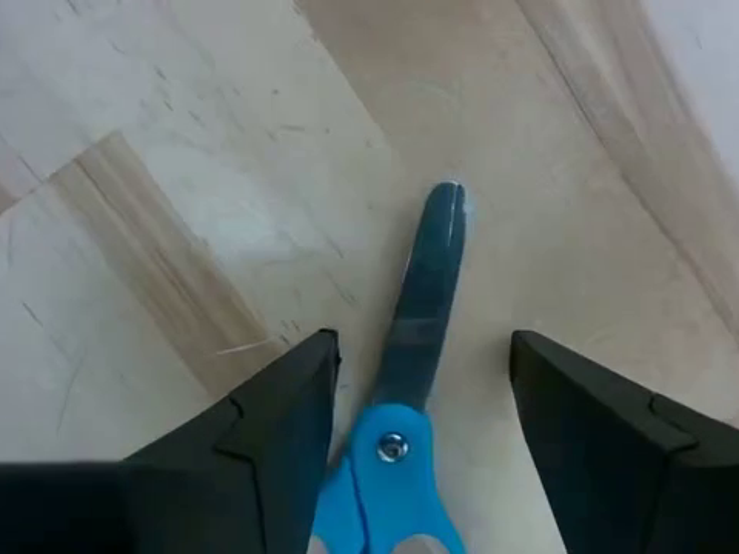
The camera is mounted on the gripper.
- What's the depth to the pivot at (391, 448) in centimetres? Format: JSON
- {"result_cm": 10.6}
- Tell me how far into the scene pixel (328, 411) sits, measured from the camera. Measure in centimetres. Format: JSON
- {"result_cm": 9.8}
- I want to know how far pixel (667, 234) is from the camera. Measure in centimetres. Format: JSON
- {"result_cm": 10.4}
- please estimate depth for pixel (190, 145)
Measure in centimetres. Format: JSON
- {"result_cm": 10.2}
